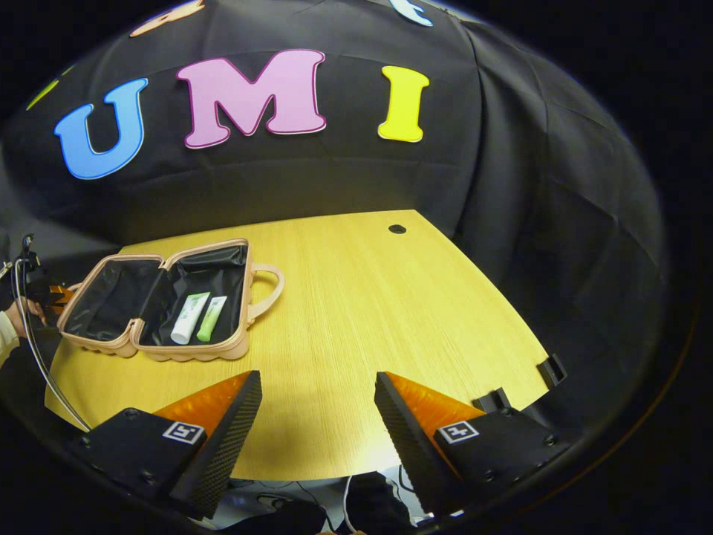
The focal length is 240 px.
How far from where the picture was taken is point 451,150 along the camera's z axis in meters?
0.70

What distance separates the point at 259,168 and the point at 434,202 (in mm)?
631

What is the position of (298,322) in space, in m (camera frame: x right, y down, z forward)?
(-0.105, 0.117, 0.421)

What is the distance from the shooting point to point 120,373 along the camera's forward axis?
245 millimetres

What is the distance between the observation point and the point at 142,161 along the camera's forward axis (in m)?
0.36

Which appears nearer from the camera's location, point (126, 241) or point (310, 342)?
point (310, 342)

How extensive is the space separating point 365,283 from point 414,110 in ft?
1.94

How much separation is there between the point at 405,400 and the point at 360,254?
20.67 inches

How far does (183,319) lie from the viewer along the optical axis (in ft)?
1.15

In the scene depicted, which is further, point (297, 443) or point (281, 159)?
point (281, 159)

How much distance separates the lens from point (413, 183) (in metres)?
0.76

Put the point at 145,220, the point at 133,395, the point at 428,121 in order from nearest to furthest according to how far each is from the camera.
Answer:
the point at 133,395, the point at 145,220, the point at 428,121

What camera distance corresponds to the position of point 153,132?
32.1 centimetres

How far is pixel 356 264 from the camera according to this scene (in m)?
0.59

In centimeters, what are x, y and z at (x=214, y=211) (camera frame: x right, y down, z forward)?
(-40.7, -19.4, 58.9)

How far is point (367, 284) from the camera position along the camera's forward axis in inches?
20.78

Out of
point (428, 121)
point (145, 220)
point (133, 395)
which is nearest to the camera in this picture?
point (133, 395)

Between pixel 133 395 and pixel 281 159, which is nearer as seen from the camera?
pixel 133 395

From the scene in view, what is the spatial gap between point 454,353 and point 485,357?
6.6 cm

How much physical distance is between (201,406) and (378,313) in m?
0.40

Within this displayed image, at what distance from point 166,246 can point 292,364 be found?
60.8 centimetres

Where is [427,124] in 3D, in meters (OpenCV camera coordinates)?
(0.248, -0.502, 0.600)

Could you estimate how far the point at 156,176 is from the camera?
0.41m
